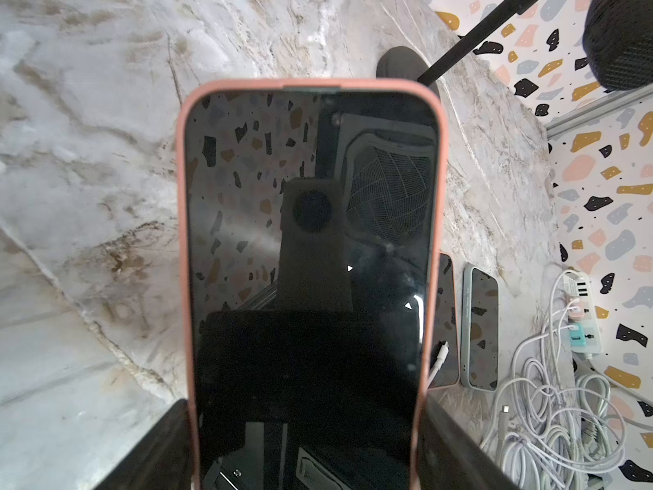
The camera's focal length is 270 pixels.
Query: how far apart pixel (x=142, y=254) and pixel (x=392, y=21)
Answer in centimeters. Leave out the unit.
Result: 42.8
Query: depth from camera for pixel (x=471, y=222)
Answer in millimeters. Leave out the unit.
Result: 435
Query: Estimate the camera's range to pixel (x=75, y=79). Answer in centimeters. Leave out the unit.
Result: 16.7
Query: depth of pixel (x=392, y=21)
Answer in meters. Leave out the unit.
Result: 0.399
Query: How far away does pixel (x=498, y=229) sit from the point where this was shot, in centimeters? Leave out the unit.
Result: 48.3
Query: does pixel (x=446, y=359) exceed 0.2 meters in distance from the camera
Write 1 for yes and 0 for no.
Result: 1
